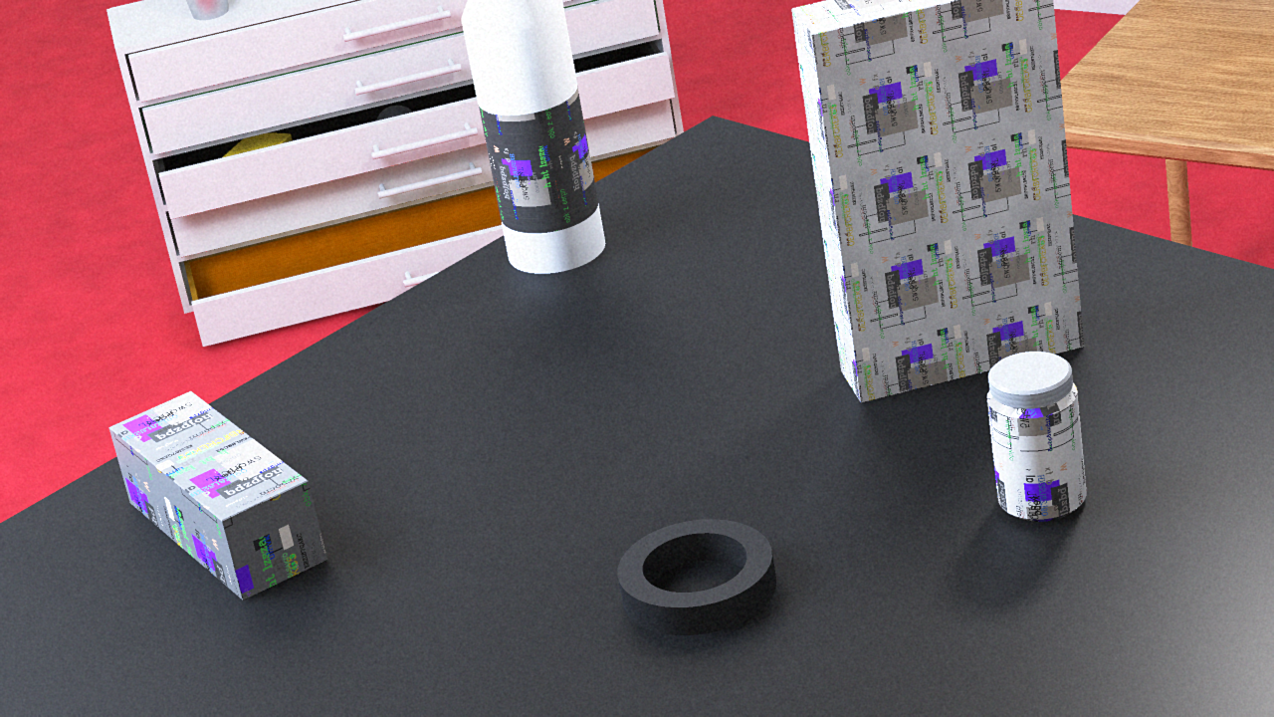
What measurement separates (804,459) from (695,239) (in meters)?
0.40

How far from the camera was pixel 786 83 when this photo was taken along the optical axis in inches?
190.80

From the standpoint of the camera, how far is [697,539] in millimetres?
2109

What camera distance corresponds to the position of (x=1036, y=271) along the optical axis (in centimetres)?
226.0

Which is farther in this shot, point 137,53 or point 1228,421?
point 137,53

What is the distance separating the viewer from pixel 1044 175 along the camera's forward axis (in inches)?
87.51

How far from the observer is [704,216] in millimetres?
2607

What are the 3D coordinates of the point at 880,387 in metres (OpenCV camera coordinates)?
(0.192, 0.023, 2.276)

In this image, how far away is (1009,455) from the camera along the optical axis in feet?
6.79

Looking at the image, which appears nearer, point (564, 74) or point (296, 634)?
point (296, 634)

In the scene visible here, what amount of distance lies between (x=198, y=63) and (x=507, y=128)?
185.8 cm

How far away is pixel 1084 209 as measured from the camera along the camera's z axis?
14.062 feet

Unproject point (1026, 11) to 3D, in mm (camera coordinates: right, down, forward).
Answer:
(291, -259, 2156)

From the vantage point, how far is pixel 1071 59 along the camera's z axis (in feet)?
15.60

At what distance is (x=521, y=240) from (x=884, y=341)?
42.6cm

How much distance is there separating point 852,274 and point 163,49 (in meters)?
2.22

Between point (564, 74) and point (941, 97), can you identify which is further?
point (564, 74)
